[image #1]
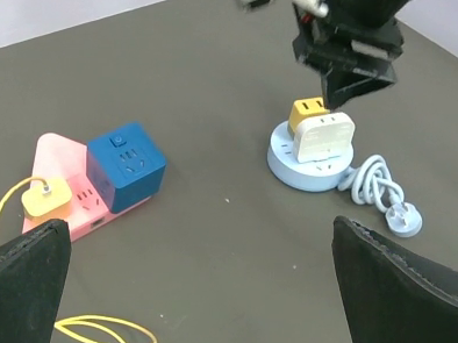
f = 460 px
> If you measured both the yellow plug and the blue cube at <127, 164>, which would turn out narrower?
yellow plug
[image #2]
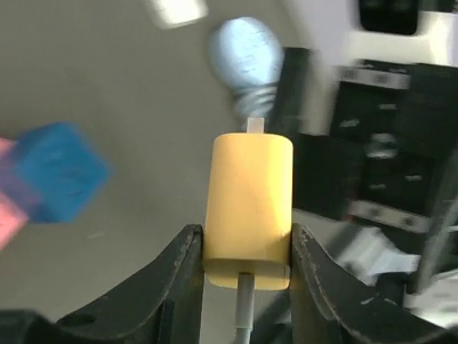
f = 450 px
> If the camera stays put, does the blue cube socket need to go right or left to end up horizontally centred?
right
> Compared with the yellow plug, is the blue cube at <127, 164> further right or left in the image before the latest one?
right
